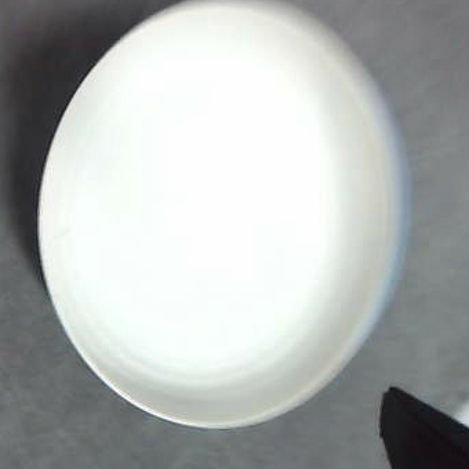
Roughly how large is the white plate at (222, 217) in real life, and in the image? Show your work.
True size ≈ 20.4 cm
Opposite edges: (87, 77), (357, 346)
Apparent size = √((357 - 87)² + (346 - 77)²) = 381 px
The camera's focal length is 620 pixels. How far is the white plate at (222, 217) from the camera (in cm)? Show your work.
Distance = focal length × true size / apparent size = 620 × 20.4 / 381 = 33.2 cm
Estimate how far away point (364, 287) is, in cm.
35.6
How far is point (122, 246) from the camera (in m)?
0.320
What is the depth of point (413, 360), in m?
0.397
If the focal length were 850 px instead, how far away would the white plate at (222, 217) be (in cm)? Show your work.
Distance = focal length × true size / apparent size = 850 × 20.4 / 381 = 45.5 cm
